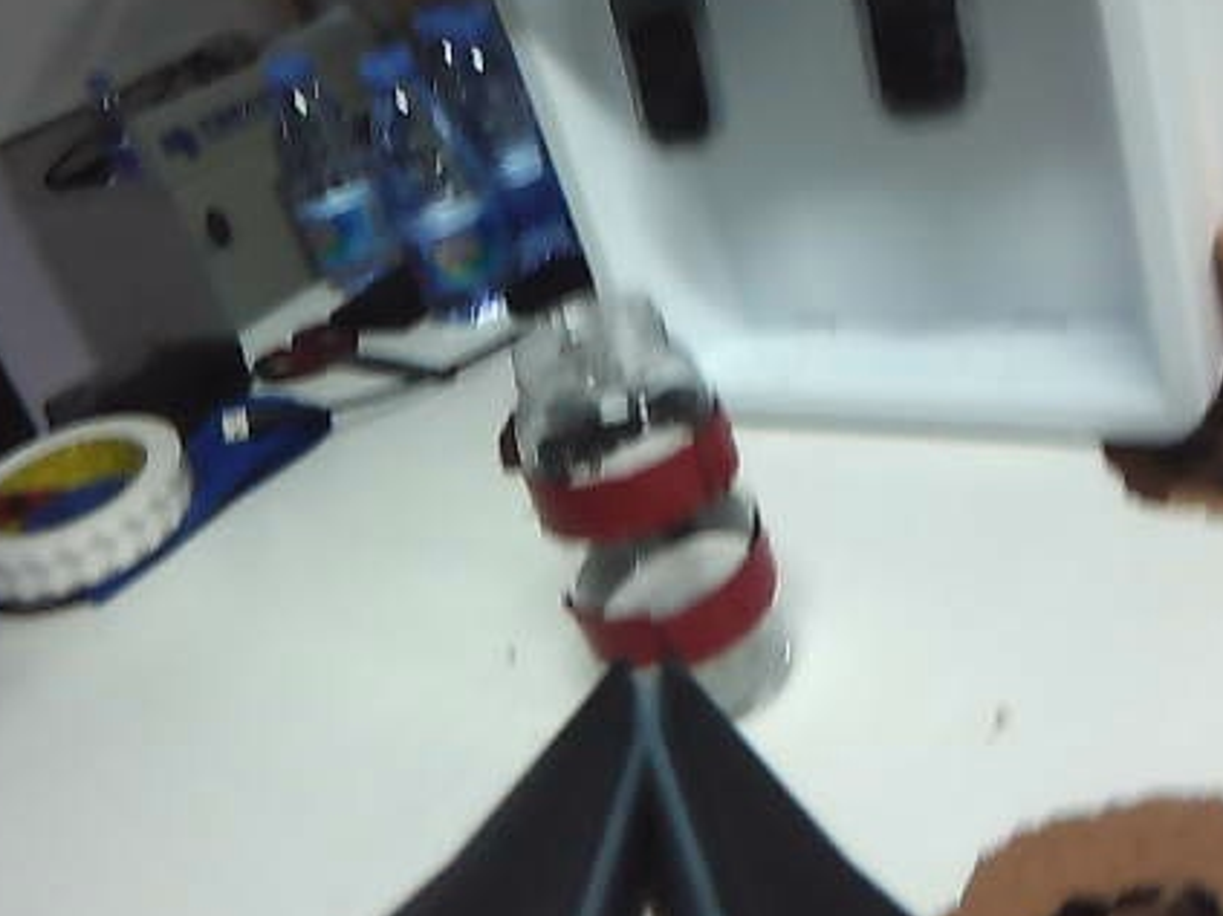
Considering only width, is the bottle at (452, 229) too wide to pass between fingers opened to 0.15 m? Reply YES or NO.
NO

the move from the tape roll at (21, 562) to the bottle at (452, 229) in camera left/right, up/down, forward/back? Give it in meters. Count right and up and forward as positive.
(0.18, 0.17, 0.16)

